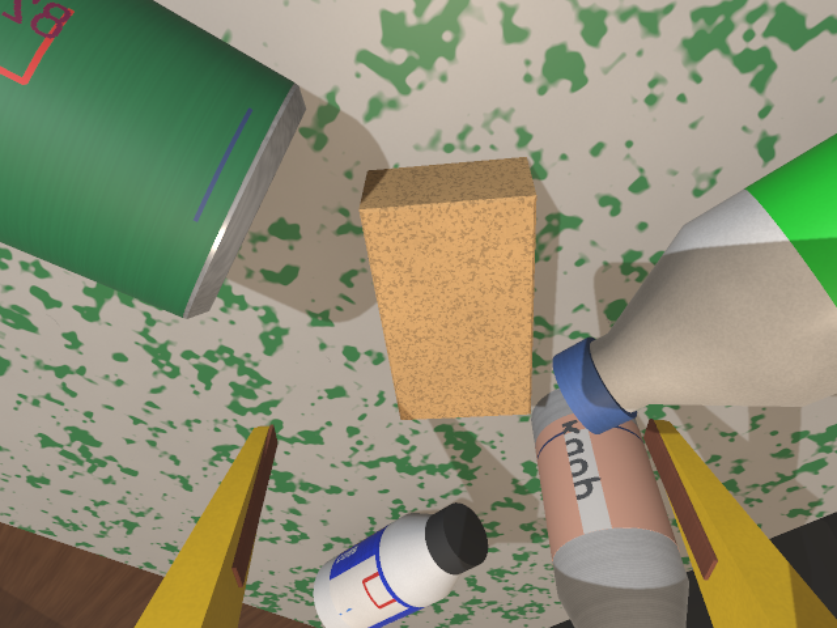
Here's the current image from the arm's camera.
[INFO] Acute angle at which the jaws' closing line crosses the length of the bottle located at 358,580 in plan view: 48°
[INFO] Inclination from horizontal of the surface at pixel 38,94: 34°
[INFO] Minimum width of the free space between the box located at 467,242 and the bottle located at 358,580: 78 millimeters
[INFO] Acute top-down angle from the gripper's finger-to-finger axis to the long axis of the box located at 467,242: 84°
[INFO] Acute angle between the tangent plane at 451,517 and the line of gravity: 1°
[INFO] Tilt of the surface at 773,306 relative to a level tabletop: 41°
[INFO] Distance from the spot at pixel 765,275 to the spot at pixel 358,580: 235 millimeters
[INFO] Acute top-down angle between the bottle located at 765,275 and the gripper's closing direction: 41°
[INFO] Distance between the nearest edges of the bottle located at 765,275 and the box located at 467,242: 7 millimeters
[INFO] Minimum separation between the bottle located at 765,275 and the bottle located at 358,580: 104 millimeters
